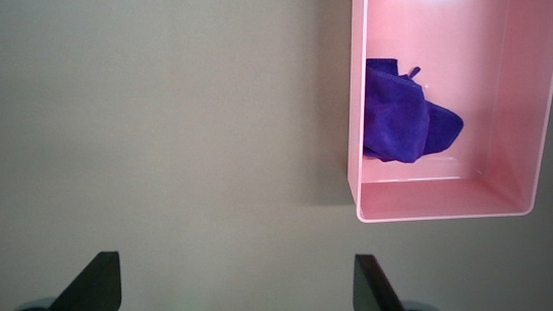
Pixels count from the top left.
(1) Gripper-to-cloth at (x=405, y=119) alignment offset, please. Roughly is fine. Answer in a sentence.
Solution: Translate 21 cm right and 1 cm up.
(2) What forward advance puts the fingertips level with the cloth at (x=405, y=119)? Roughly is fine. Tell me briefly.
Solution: Around 39 cm forward.
